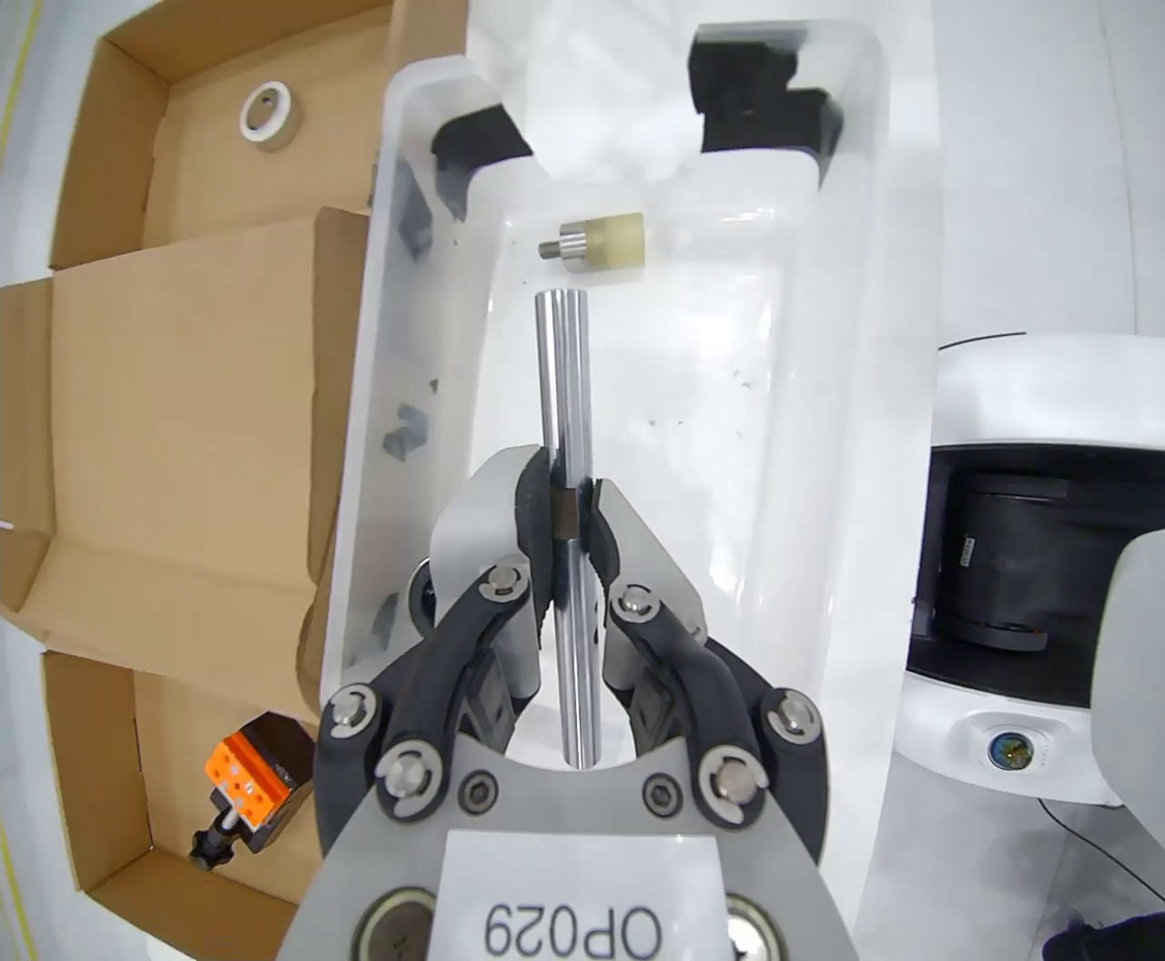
The small cream-and-metal cylinder vs the polished steel rod, which is nearer the lens?
=> polished steel rod
how long the small cream-and-metal cylinder in real life
[cm] Leave out the unit.
=> 6.0
